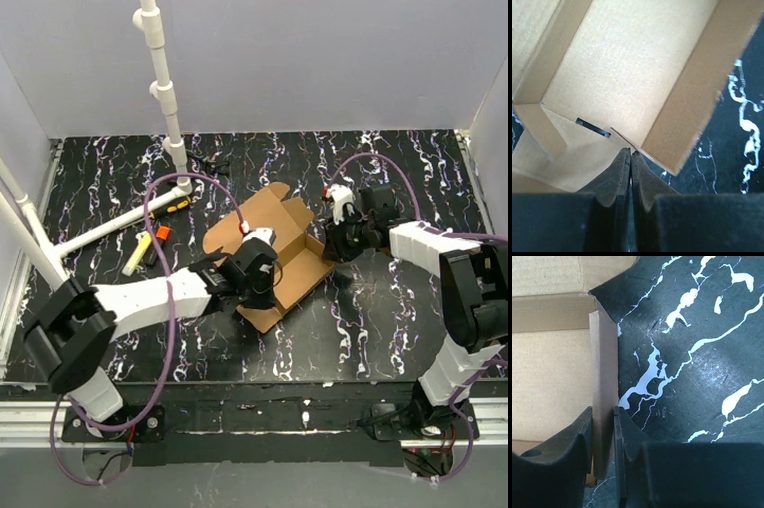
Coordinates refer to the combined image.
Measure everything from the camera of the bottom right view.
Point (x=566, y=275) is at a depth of 11.6 centimeters.
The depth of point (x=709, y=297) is 15.4 centimeters.
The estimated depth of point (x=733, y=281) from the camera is 15.1 centimeters.
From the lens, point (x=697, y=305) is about 15.6 centimeters away.
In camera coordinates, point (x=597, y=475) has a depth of 12.4 centimeters.
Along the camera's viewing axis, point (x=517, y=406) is 17.6 centimeters out.
